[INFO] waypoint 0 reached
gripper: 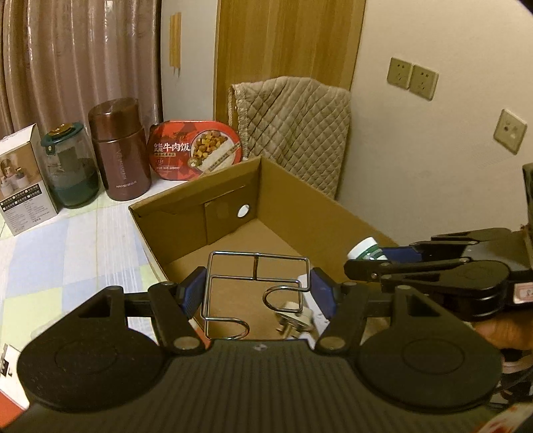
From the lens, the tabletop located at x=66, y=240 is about 36.7 centimeters away.
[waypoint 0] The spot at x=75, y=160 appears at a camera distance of 38.7 centimeters.
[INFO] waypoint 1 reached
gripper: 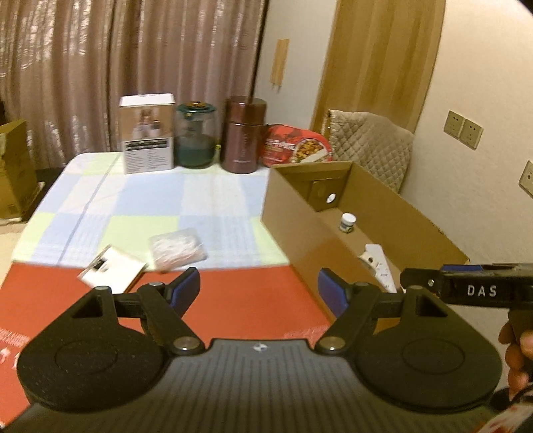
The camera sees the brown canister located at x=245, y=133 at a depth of 60.6 centimeters.
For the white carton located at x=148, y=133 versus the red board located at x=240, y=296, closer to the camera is the red board.
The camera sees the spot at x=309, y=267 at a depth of 37.3 centimeters.
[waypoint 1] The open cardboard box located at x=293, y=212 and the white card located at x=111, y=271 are 31.4 centimeters apart.
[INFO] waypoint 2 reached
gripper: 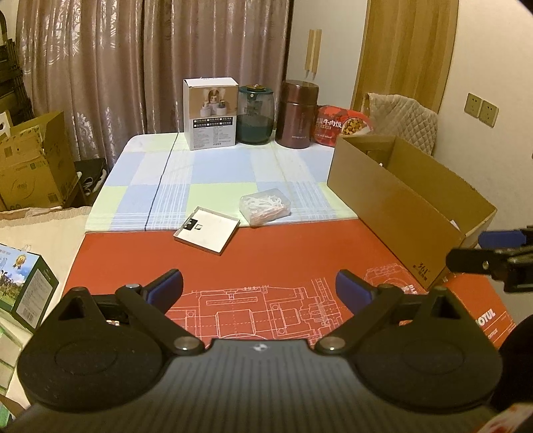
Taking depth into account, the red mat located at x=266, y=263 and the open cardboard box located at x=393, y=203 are 24.2 centimeters apart.
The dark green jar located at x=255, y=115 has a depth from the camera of 66.2 centimeters.
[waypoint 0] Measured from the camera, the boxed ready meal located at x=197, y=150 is 50.5 centimeters away.
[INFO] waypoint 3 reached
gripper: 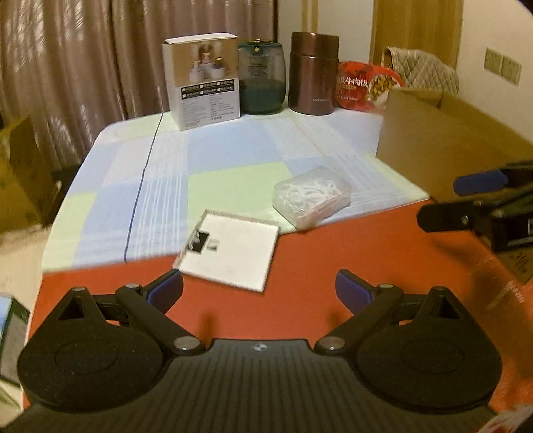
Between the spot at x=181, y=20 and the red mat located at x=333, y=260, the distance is 138.0 centimeters.
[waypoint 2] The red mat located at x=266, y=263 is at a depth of 38.5 centimeters.
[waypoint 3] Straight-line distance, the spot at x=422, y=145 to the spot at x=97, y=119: 154.3 centimeters.
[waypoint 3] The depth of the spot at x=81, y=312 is 7.2 centimeters.
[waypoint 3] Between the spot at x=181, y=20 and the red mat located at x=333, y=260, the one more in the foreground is the red mat located at x=333, y=260.
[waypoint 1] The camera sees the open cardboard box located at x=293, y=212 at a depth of 39.3 centimeters.
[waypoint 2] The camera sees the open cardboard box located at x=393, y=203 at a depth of 39.1 centimeters.
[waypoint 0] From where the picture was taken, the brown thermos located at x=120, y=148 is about 40.8 centimeters away.
